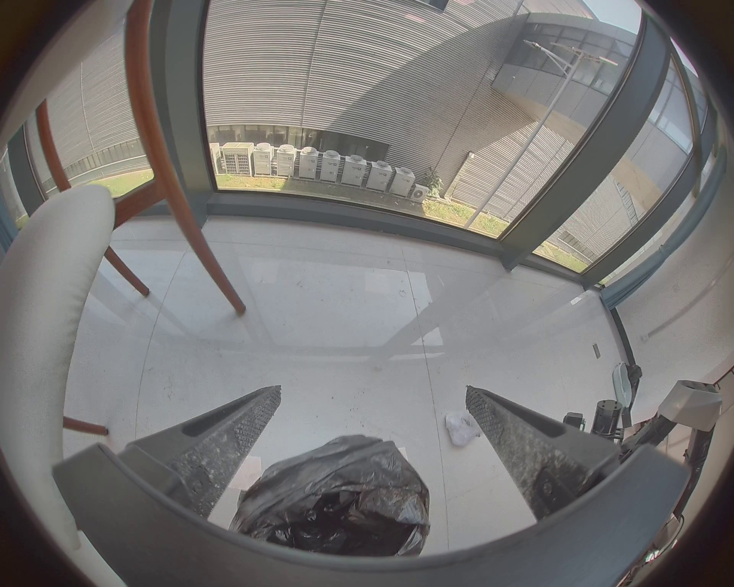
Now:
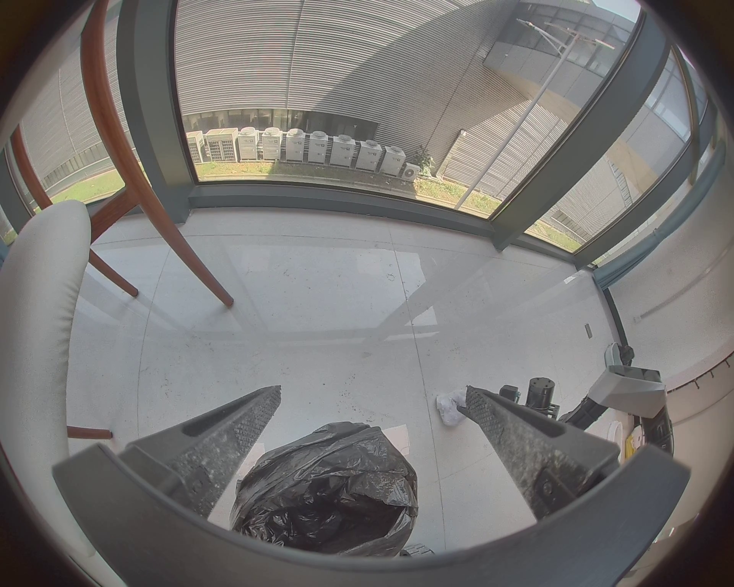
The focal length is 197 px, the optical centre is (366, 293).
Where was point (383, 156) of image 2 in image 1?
[393, 176]
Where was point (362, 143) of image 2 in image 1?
[373, 164]
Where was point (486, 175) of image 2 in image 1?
[493, 197]
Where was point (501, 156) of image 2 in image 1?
[508, 178]
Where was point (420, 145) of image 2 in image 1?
[429, 166]
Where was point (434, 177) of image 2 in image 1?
[442, 198]
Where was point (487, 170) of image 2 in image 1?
[495, 192]
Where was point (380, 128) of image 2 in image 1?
[391, 150]
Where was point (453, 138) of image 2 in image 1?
[461, 160]
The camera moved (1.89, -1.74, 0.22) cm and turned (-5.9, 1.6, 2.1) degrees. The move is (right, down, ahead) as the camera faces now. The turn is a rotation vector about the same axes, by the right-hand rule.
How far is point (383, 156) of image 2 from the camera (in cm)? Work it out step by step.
Same point in image 1: (393, 176)
Lens distortion: too large to triangulate
Estimated depth ≈ 57.1 cm
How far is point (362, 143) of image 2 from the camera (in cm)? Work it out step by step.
Same point in image 1: (373, 164)
Lens distortion: too large to triangulate
Estimated depth ≈ 52.9 cm
